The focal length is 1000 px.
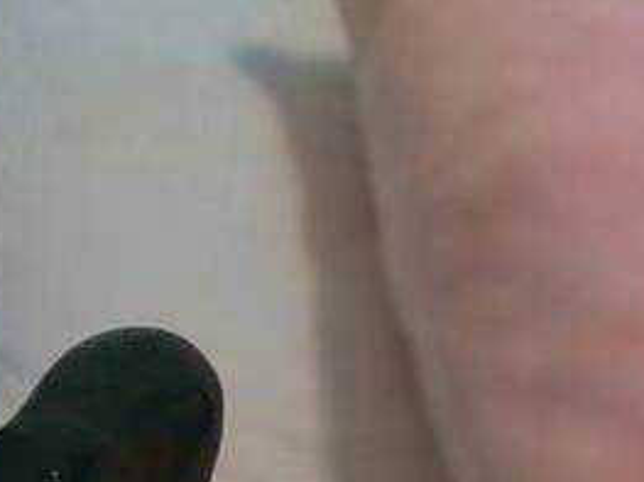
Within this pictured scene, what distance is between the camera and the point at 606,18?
295mm

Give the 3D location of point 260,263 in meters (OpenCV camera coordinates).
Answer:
(-0.021, 0.008, 0.356)

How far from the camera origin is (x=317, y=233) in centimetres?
37.8

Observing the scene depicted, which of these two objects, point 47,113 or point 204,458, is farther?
point 47,113

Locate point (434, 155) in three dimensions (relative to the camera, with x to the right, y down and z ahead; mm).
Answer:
(33, -24, 287)

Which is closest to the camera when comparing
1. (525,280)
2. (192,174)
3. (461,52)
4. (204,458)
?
(204,458)

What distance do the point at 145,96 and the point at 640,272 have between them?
0.259m

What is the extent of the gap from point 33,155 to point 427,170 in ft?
0.528

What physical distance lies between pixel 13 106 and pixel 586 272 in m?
0.253

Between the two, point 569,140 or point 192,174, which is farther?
point 192,174

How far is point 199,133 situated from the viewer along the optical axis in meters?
0.416

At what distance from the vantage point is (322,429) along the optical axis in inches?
11.70

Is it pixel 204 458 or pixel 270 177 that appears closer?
pixel 204 458

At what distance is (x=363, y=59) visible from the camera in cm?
35.1

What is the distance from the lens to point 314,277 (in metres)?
0.355

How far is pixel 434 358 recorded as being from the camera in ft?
0.853

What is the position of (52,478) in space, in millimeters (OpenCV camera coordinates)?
(-19, 17, 72)

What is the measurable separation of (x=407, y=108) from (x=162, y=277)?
0.322 ft

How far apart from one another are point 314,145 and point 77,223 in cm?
11.9

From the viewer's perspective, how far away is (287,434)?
293 millimetres

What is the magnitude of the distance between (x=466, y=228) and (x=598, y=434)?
0.246 ft

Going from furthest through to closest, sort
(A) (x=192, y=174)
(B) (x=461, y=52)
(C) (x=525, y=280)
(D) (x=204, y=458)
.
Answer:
(A) (x=192, y=174) → (B) (x=461, y=52) → (C) (x=525, y=280) → (D) (x=204, y=458)

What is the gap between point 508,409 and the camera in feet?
0.741
